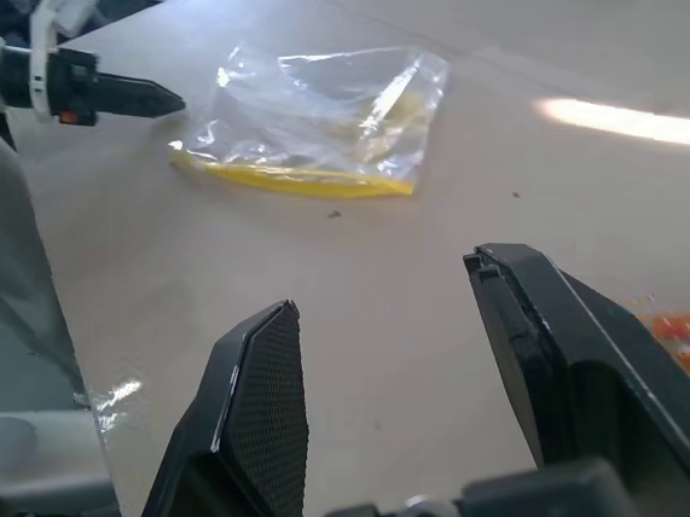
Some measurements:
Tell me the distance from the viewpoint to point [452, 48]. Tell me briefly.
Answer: Depth: 47.2 cm.
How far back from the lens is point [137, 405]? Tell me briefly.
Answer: 26.2 cm.
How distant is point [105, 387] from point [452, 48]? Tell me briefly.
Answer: Roughly 42.6 cm.
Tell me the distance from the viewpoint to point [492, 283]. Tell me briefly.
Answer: Maybe 7.8 cm.
